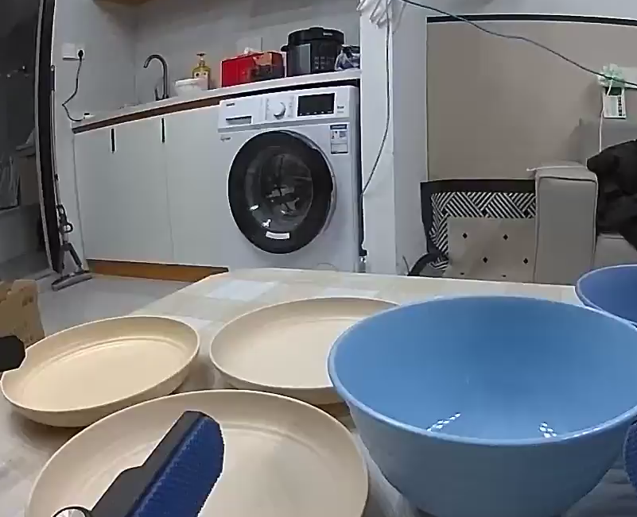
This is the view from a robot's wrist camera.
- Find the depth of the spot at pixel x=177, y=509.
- about 0.09 m
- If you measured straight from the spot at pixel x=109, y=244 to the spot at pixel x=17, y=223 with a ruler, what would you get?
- about 1.32 m
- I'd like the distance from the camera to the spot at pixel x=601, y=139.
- about 1.90 m
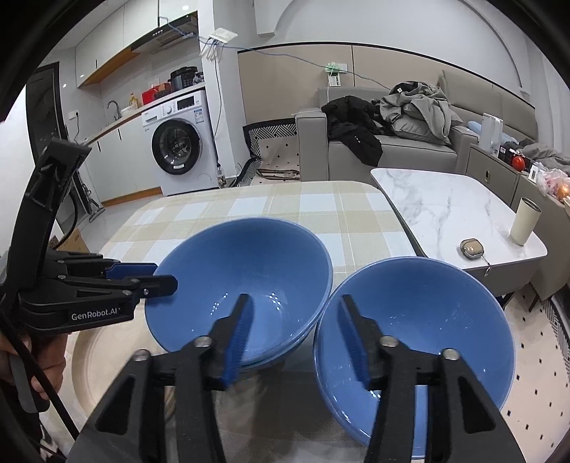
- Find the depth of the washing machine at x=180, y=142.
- about 1.67 m
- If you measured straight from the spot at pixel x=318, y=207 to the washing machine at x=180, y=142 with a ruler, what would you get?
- about 1.85 m
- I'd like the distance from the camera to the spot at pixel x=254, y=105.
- about 1.95 m
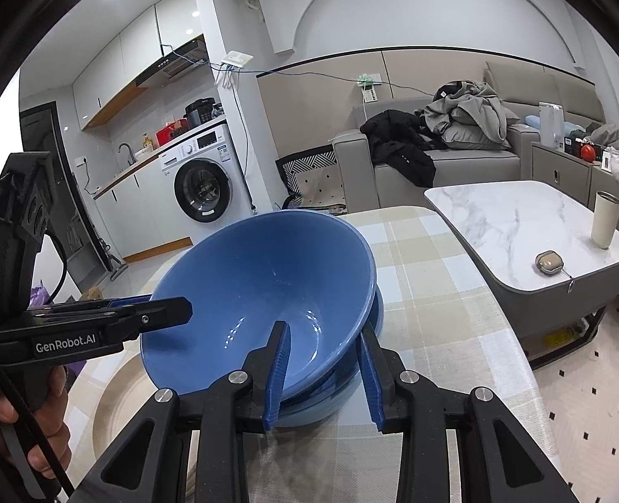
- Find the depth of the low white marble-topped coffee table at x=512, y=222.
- about 0.57 m
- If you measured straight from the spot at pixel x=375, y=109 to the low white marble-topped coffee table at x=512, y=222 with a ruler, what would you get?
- about 1.71 m
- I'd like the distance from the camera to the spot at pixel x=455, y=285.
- about 0.31 m
